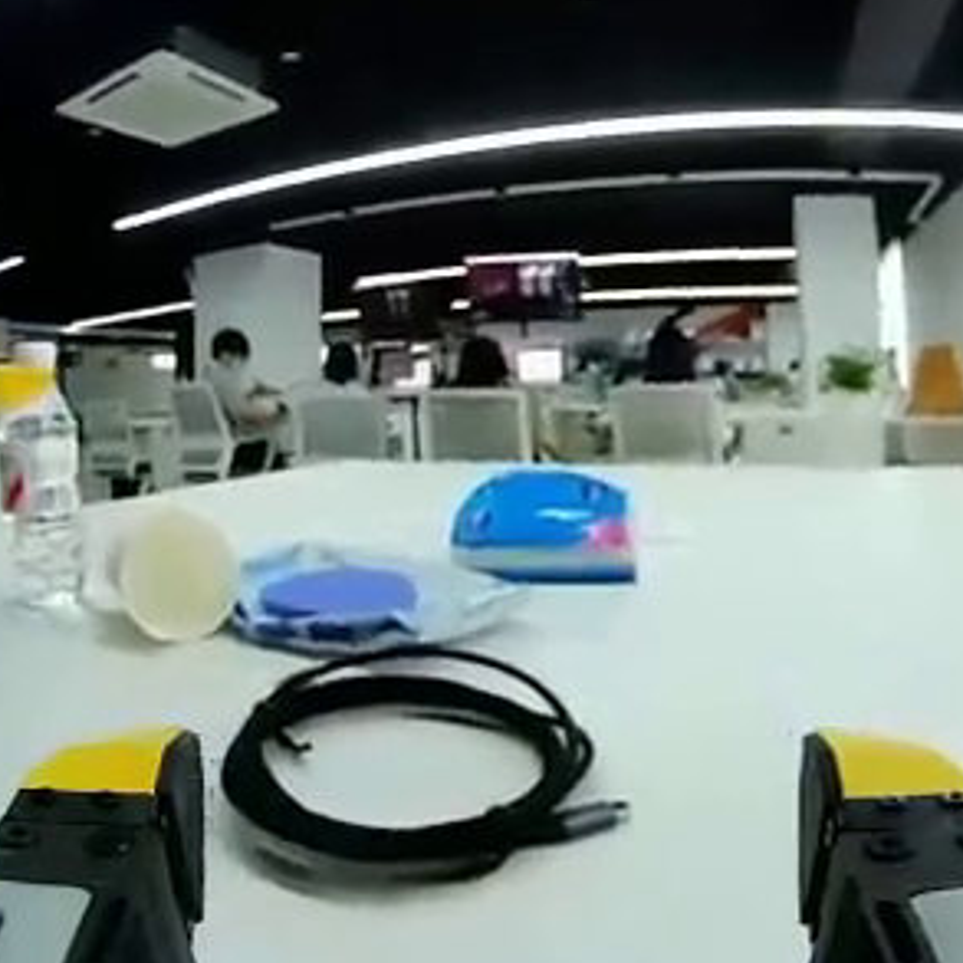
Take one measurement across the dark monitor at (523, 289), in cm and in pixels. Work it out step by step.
True size ~ 64.5 cm
Opposite edges: (468, 289), (580, 289)
Size in pixels = 580 - 468 = 112 px
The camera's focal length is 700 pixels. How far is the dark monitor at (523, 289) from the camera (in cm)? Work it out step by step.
Distance from the camera = focal length * true size / size in pixels = 700 * 64.5 / 112 = 403.1 cm
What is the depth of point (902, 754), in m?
0.086
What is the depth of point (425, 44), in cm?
325.3
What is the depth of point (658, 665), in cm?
32.3
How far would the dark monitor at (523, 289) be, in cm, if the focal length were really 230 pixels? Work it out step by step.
Distance from the camera = focal length * true size / size in pixels = 230 * 64.5 / 112 = 132.5 cm
